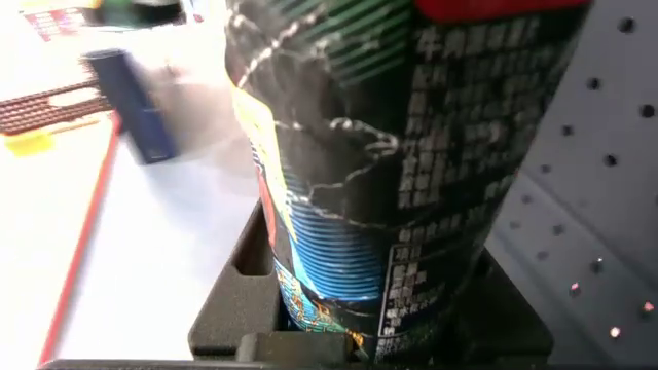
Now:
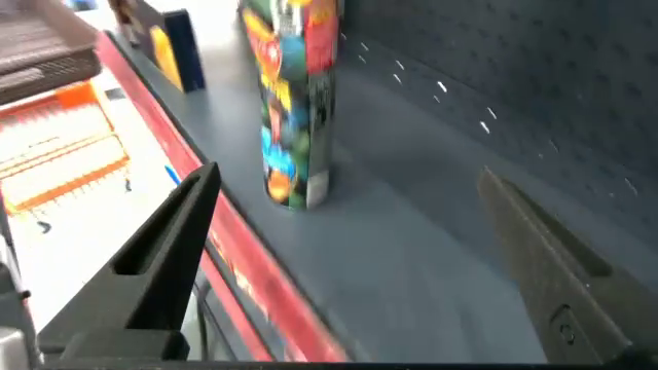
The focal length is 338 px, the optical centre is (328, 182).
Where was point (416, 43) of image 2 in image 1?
[536, 169]
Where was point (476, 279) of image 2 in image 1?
out of view
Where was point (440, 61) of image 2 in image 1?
[591, 234]
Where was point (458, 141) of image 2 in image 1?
out of view
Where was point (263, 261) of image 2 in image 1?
out of view
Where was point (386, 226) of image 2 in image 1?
out of view
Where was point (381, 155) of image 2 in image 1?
out of view
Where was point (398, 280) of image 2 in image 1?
out of view
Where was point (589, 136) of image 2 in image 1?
out of view
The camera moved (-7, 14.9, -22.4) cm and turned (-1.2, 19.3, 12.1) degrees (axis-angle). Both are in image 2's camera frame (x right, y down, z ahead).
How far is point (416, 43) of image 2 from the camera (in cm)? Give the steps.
Match in image 1: (536, 169)
Lens distortion: small
Without the rotation = (536, 169) rotated by (1.2, -19.3, -12.1) degrees = (396, 137)
Disparity in y = 137 − 43 = 94 px
Pixels from centre = 137 − 182 = -45 px
Depth = (focal length × move down − pixels from centre × move ahead) ÷ disparity = (338 × 14.9 − (-45) × (-22.4)) ÷ 94 = (5036.2 − 1008) ÷ 94 = 4028.2 ÷ 94 = 42.9 cm
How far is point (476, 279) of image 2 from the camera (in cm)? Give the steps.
Match in image 1: out of view, so can't triangulate
Estimated depth ≈ 28.7 cm
